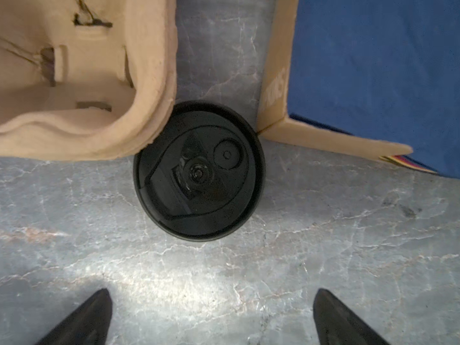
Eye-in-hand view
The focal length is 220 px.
Operator: In the camera view, is neither 'the gripper is right of the brown pulp cup carrier at column 40, row 78' nor 'the brown pulp cup carrier at column 40, row 78 is left of the gripper' false?
Robot: Yes
Operator: To swap the places of the round black plastic lid at column 199, row 170 and the brown pulp cup carrier at column 40, row 78, which way in the image must the round black plastic lid at column 199, row 170 move, left or right?
Robot: Left
Operator: Viewing this photo on a small screen that starts at the top and scrolls down, which of the round black plastic lid at column 199, row 170 or the brown pulp cup carrier at column 40, row 78 comes into view first?
Robot: The brown pulp cup carrier
Operator: Scanning the photo from top to bottom, do you reach the brown pulp cup carrier at column 40, row 78 after the round black plastic lid at column 199, row 170?
Robot: No
